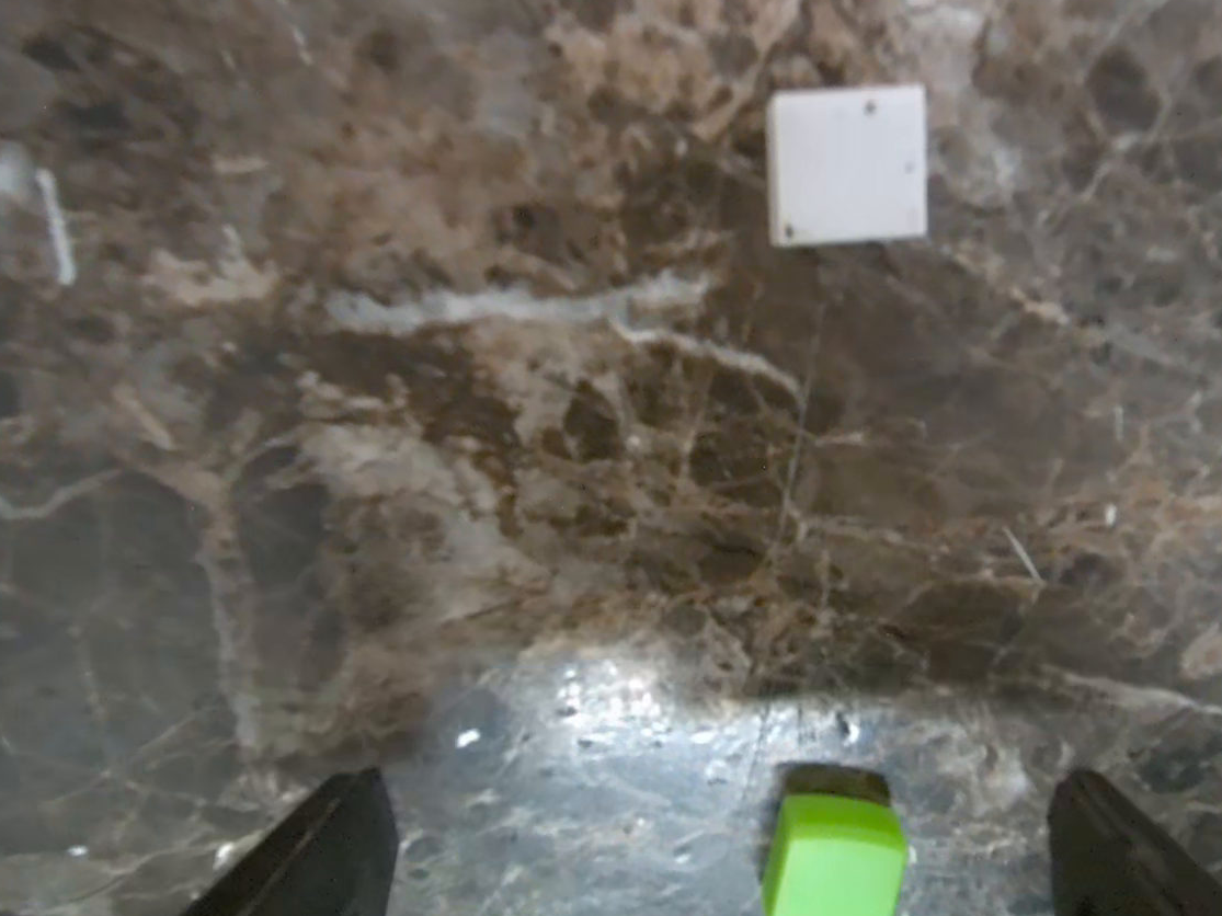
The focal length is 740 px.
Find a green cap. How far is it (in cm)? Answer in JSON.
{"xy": [834, 869], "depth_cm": 10.5}
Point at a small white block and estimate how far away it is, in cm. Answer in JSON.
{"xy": [842, 138], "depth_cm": 8.4}
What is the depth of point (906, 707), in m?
0.109
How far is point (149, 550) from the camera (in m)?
0.097
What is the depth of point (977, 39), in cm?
9.0
